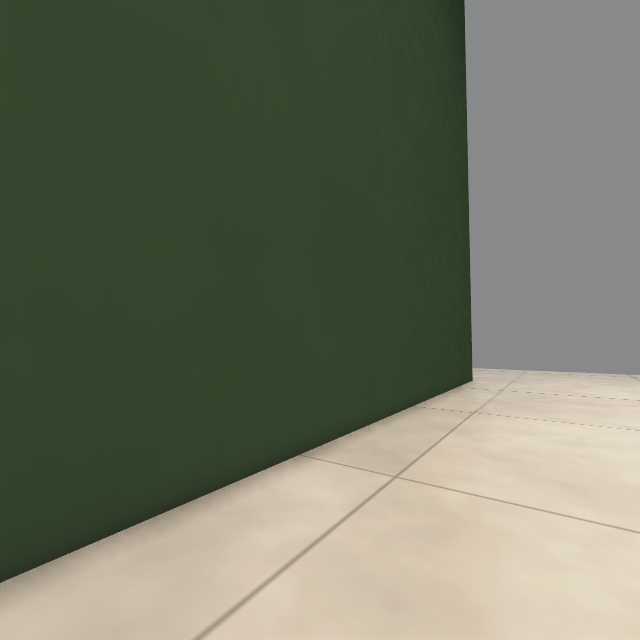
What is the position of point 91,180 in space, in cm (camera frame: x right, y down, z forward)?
(-19.4, -11.8, 29.9)

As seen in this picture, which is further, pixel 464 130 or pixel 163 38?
pixel 464 130

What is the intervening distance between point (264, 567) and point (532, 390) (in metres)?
1.30

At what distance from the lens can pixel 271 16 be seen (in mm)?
503

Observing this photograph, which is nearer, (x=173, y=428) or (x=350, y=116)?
(x=173, y=428)

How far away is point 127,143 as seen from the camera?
0.33m

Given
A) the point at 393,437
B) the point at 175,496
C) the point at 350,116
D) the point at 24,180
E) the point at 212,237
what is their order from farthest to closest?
the point at 350,116 → the point at 393,437 → the point at 212,237 → the point at 175,496 → the point at 24,180

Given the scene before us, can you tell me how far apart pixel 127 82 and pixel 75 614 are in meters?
0.42

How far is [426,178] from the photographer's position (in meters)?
1.10

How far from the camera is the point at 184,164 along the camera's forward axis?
1.233 feet

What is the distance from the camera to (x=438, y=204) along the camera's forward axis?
47.72 inches

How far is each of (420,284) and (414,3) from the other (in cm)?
84.8

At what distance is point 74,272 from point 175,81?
0.23 metres

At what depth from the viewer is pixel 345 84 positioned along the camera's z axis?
2.233 ft

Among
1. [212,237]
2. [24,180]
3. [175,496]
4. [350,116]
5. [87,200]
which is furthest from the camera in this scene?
[350,116]

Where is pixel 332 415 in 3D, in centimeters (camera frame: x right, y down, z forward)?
(2.1, 16.4, 60.5)

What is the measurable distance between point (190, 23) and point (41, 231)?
0.29 metres

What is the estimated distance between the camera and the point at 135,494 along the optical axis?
322mm

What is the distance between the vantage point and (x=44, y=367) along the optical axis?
0.27 m

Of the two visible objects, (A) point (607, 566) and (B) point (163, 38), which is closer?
(A) point (607, 566)

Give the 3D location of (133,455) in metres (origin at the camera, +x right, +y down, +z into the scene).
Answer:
(-0.170, 0.124, 0.321)

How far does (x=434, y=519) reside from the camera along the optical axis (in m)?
0.34

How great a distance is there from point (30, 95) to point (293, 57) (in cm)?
40.5
